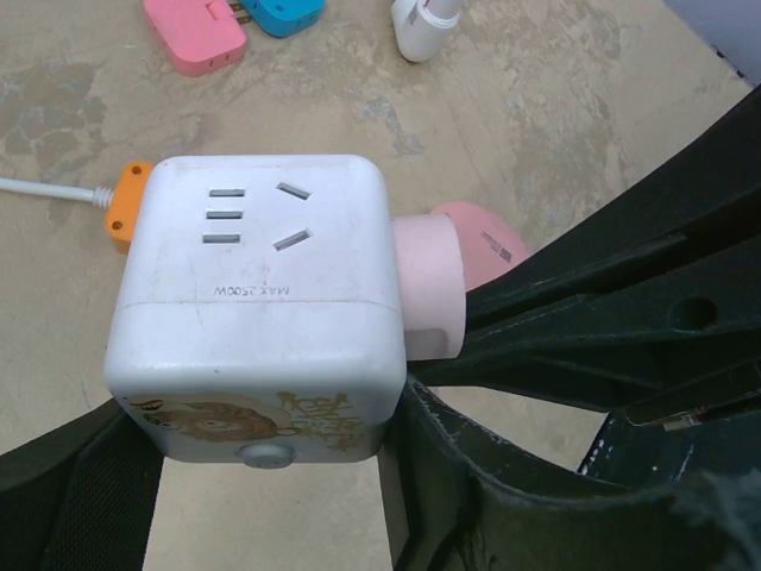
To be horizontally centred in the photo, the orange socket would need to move right.
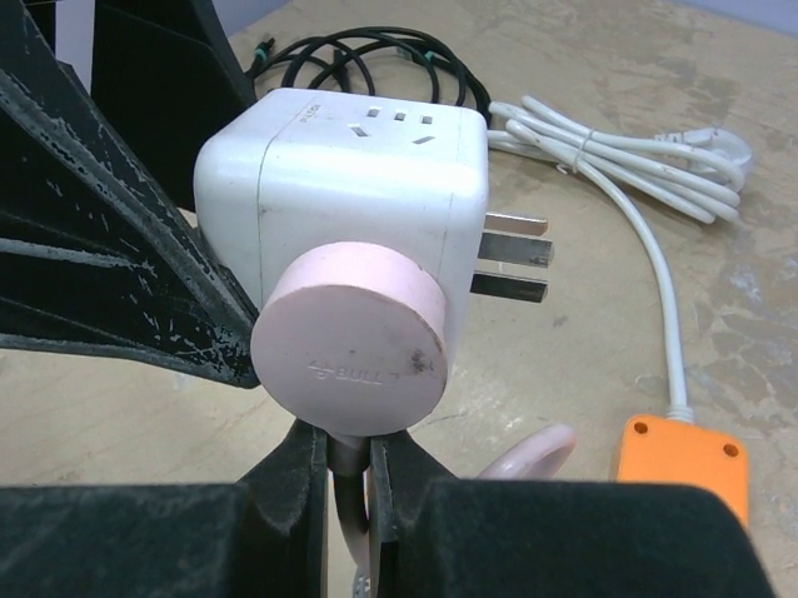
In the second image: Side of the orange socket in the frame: right.
